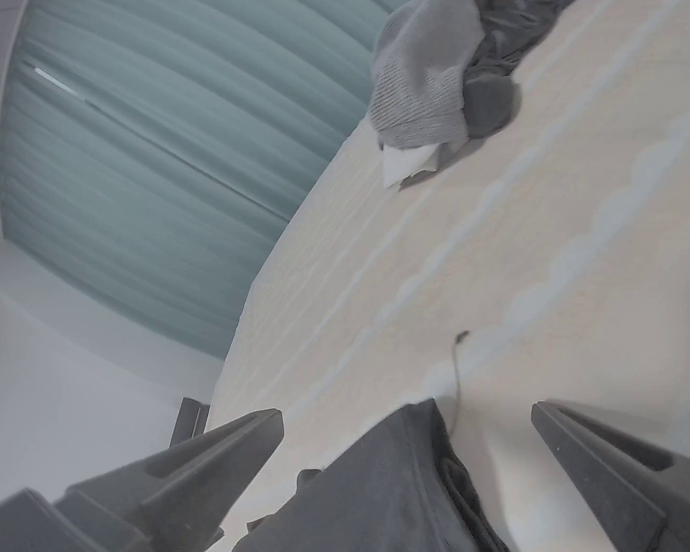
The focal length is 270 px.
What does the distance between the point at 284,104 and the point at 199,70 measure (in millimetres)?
488

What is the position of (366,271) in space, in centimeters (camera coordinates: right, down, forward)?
(2.1, -0.4, 26.5)

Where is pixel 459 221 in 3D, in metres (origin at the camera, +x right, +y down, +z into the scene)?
(0.076, -0.037, 0.172)

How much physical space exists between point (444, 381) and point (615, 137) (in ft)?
0.503

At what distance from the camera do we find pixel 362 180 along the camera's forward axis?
0.455m

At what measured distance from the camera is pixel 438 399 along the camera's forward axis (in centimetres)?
12.3

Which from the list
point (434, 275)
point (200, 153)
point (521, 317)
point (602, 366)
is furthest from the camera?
point (200, 153)

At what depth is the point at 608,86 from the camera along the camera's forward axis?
9.3 centimetres

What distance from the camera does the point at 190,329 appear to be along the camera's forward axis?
223.9 cm

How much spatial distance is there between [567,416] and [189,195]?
185.5 cm

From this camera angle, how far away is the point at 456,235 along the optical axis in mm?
168

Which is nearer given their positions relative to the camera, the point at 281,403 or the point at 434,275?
the point at 434,275

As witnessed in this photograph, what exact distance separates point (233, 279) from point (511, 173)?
1983 millimetres

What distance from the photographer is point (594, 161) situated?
93 mm

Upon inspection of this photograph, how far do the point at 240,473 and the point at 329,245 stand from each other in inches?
15.11

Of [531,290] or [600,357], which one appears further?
[531,290]

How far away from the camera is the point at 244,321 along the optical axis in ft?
3.467

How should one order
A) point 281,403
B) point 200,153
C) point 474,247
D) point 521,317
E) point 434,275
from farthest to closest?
1. point 200,153
2. point 281,403
3. point 434,275
4. point 474,247
5. point 521,317

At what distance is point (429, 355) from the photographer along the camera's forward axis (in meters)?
0.143

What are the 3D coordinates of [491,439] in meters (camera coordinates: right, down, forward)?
(0.056, 0.067, 0.089)

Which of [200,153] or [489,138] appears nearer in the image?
[489,138]

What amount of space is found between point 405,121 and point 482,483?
231 millimetres

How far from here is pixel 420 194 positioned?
241 millimetres
